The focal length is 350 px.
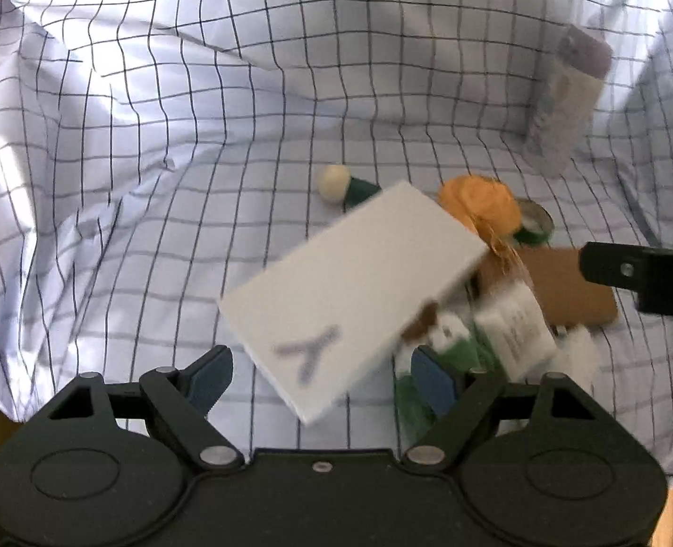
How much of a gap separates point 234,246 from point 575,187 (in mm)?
391

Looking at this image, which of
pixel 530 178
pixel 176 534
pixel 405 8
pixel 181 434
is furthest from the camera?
pixel 530 178

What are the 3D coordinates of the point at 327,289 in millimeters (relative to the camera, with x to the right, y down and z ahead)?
(-6, 10, 224)

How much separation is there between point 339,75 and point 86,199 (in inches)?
11.68

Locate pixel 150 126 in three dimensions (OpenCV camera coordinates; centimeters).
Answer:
(-21.1, -16.8, 33.5)

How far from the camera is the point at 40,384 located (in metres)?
0.225

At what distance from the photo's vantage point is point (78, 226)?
26.2 centimetres

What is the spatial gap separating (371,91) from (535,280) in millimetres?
262

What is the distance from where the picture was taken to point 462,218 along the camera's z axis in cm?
27.1

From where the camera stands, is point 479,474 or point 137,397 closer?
point 479,474

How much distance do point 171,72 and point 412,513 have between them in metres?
0.394

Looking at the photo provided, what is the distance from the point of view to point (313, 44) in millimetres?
308

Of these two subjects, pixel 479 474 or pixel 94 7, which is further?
pixel 94 7

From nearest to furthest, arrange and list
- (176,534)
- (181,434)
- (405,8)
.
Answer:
(176,534), (181,434), (405,8)

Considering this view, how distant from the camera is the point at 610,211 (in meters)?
0.318

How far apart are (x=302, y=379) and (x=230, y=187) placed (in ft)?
0.725

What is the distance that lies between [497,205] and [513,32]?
8.67 inches

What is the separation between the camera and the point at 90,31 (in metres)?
0.229

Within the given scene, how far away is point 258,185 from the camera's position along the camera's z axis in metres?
0.336

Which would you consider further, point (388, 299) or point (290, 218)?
point (290, 218)

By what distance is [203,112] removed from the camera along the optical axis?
0.343 meters

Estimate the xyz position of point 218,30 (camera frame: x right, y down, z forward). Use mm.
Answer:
(-116, -243, 276)

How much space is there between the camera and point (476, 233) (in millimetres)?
261
